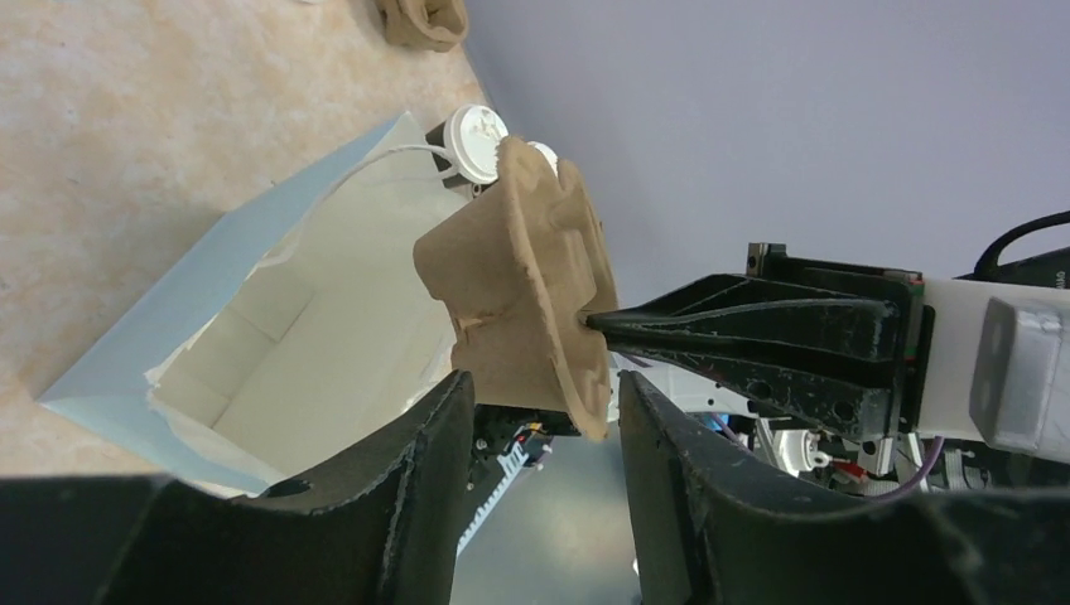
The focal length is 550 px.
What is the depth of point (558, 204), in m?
0.222
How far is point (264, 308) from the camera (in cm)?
52.2
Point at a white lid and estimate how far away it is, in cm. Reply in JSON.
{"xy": [473, 132], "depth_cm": 61.2}
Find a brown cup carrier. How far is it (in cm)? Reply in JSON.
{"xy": [510, 259], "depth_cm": 17.9}
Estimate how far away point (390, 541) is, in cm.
6.7
